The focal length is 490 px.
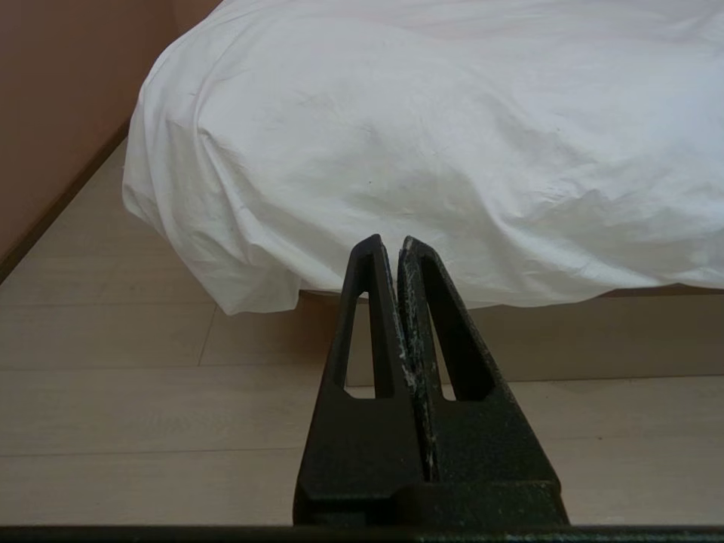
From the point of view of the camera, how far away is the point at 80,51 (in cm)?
163.5

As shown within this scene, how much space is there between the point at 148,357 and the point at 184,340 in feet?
0.265

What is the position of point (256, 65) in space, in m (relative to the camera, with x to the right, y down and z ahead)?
(-0.123, -0.241, 0.568)

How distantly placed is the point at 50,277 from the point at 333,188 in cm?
103.9

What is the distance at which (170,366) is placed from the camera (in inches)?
39.79

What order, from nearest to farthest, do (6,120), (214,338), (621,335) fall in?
1. (621,335)
2. (214,338)
3. (6,120)

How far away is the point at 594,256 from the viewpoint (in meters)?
0.593

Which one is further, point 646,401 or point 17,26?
point 17,26

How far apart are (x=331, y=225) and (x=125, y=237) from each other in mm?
1051

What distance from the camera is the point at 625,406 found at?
92.6cm

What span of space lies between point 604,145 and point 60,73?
164.1 cm

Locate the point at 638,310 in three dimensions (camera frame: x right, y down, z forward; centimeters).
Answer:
(48.3, 6.8, 84.5)

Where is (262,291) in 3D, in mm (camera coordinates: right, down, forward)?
(-135, 27, 654)

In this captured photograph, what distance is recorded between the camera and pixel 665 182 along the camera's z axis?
0.543m

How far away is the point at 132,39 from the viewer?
2047 mm

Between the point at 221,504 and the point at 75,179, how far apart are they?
4.200ft

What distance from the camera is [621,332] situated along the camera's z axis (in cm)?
88.6

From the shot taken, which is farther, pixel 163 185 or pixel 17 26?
pixel 17 26

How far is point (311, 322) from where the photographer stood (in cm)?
111.3

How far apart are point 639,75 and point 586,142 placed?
0.129 metres

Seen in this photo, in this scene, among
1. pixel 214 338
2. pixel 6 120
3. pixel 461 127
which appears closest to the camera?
pixel 461 127

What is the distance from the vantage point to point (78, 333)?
3.567ft

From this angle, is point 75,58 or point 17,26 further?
point 75,58
